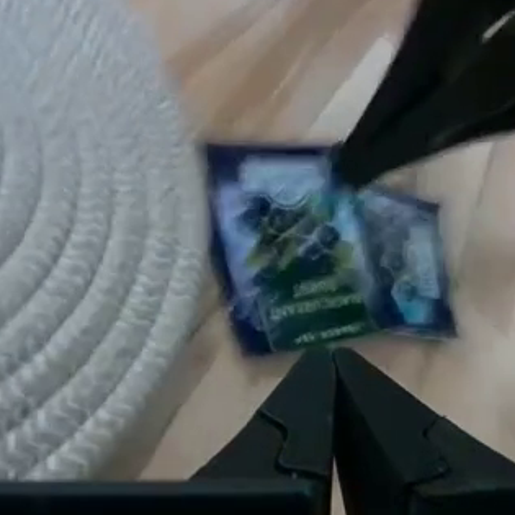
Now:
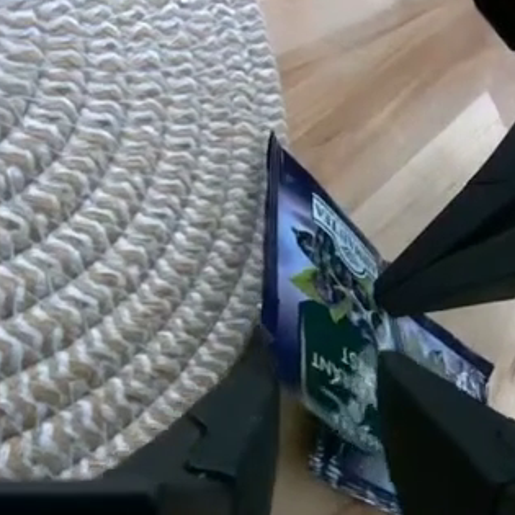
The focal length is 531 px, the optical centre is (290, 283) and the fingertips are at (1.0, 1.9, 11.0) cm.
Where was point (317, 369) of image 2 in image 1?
[276, 319]
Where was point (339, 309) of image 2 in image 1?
[286, 256]
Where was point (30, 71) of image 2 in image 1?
out of view
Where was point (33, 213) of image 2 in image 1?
out of view
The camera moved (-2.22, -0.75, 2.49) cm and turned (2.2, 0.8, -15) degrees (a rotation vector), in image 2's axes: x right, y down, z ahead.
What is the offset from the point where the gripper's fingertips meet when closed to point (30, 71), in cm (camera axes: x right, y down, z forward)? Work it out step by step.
Match in image 1: out of view, so can't triangulate
Depth by eye ~ 10.8 cm
Right of the camera = (x - centre x) * depth / focal length = (30 - 290) * 10.8 / 531 = -5.3 cm
Down from the camera = (y - centre y) * depth / focal length = (71 - 283) * 10.8 / 531 = -4.3 cm
Offset = (right, down, depth) - fingertips = (-5.3, -4.3, 10.8) - (1.0, 1.9, 11.0) = (-6.3, -6.2, -0.2) cm
Between the fingers? no
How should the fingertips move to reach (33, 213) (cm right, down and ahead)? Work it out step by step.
Match in image 1: out of view, so can't triangulate
Depth by eye ~ 10.3 cm
Right of the camera = (x - centre x) * depth / focal length = (33 - 290) * 10.3 / 531 = -5.0 cm
Down from the camera = (y - centre y) * depth / focal length = (213 - 283) * 10.3 / 531 = -1.4 cm
Offset = (right, down, depth) - fingertips = (-5.0, -1.4, 10.3) - (1.0, 1.9, 11.0) = (-6.0, -3.3, -0.7) cm
Between the fingers? no
